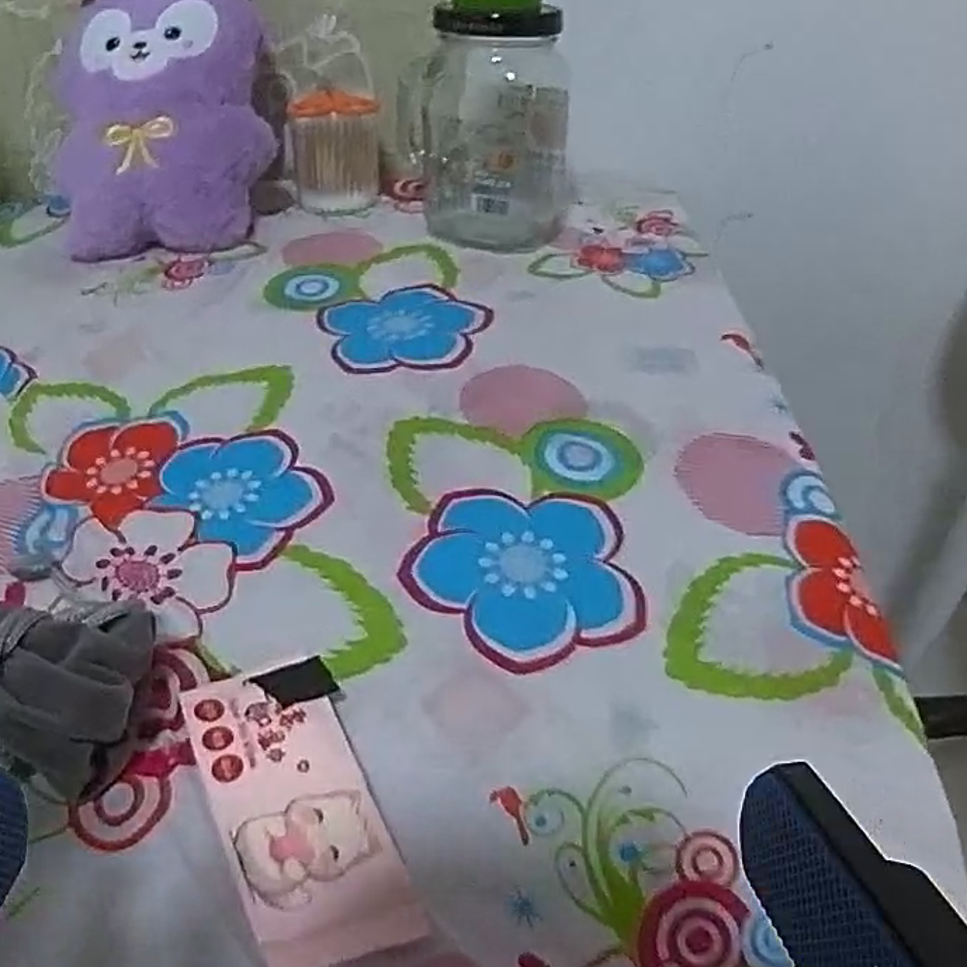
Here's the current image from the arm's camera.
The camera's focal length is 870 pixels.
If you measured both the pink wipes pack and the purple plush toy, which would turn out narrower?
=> The pink wipes pack
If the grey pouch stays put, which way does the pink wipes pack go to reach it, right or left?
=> Left
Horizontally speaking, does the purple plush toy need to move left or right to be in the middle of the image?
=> Right
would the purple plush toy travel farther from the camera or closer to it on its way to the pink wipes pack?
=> Closer
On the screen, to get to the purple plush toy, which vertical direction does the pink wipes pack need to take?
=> Up
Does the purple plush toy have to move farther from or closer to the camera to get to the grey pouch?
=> Closer
